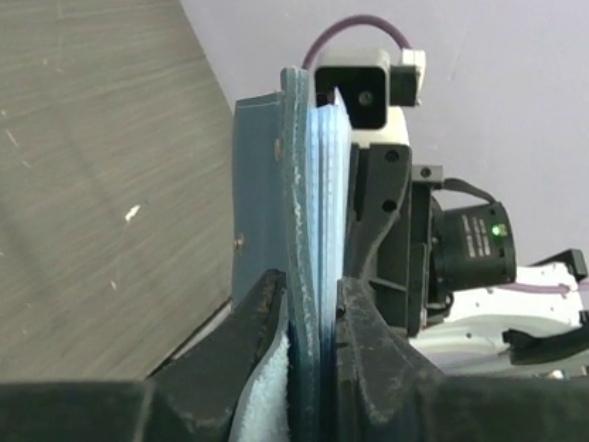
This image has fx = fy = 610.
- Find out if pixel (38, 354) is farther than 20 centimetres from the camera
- Yes.
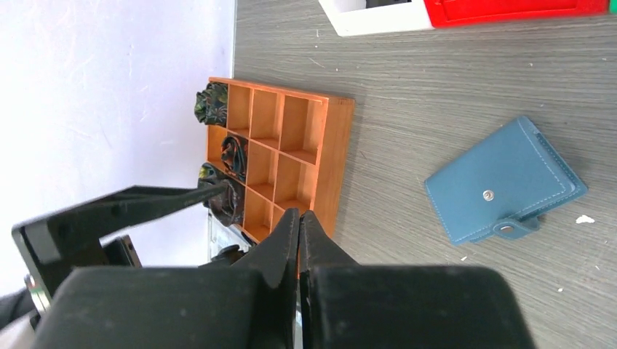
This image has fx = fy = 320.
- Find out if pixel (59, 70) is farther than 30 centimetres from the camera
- Yes.
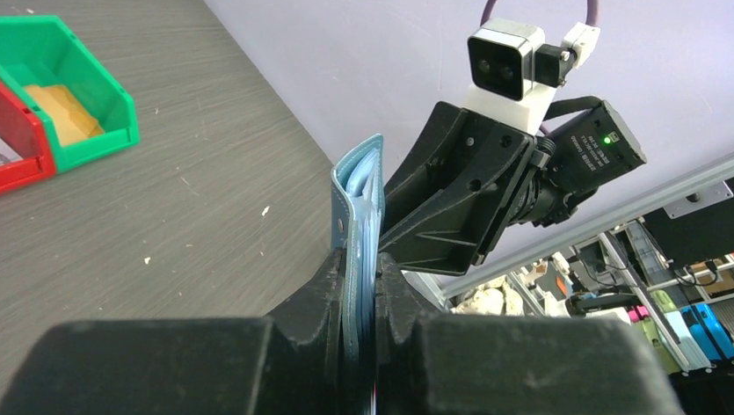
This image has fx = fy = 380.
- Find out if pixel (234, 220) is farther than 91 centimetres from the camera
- No.
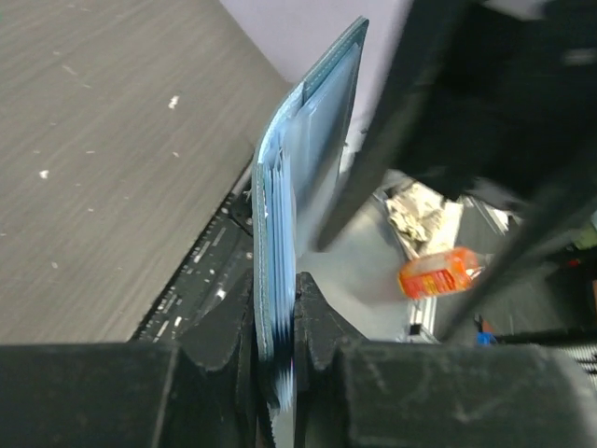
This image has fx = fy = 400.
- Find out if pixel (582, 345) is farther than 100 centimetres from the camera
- Yes.
